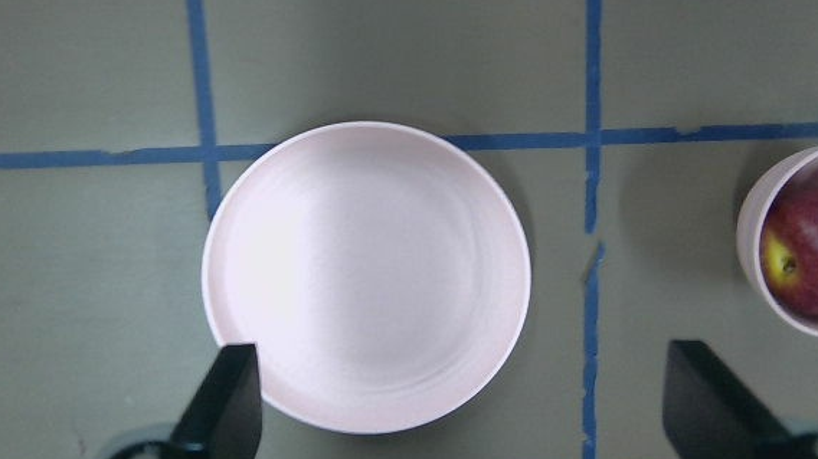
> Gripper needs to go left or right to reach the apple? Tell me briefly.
Looks like right.
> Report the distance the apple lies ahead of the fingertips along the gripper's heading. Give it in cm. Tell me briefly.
23.0 cm or so.
